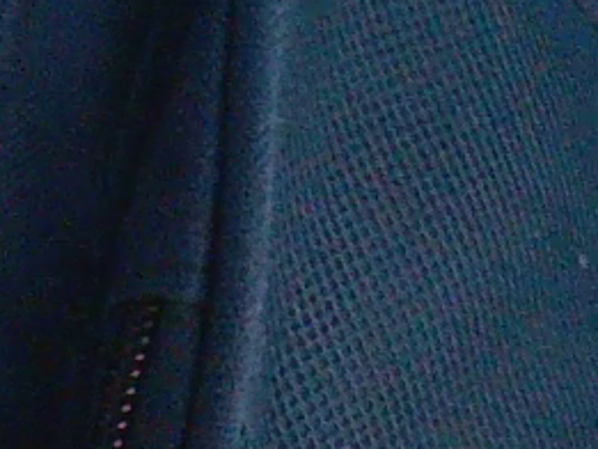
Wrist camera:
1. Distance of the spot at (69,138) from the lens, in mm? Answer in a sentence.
Relative to the camera, the spot at (69,138) sits at a depth of 106 mm.
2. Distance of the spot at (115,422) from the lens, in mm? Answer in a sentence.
Relative to the camera, the spot at (115,422) sits at a depth of 84 mm.
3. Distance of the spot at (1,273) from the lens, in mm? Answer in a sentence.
Relative to the camera, the spot at (1,273) sits at a depth of 99 mm.
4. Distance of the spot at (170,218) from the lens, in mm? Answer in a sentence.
Relative to the camera, the spot at (170,218) sits at a depth of 90 mm.
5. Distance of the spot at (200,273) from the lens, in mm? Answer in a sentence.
Relative to the camera, the spot at (200,273) sits at a depth of 87 mm.
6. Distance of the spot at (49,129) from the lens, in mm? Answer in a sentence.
Relative to the camera, the spot at (49,129) sits at a depth of 105 mm.
